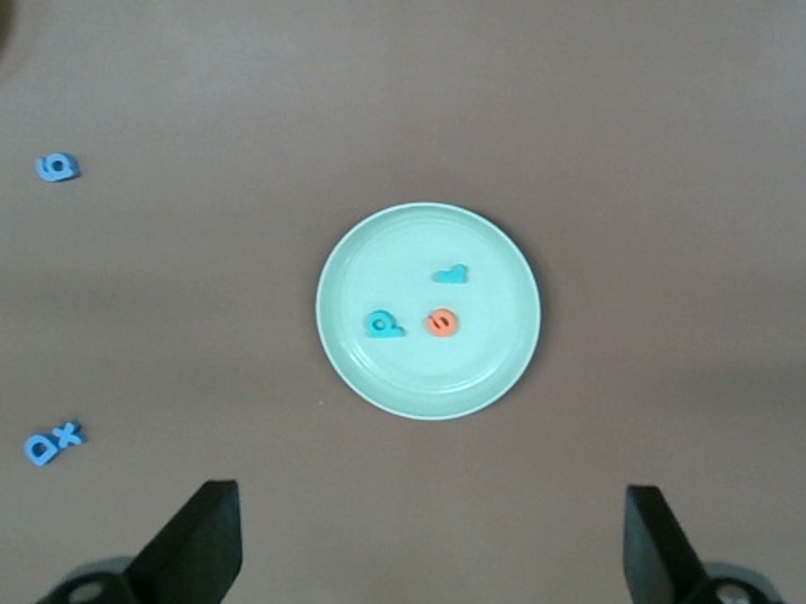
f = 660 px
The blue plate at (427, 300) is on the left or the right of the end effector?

Left.

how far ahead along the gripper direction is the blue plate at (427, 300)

Estimated 432 mm.

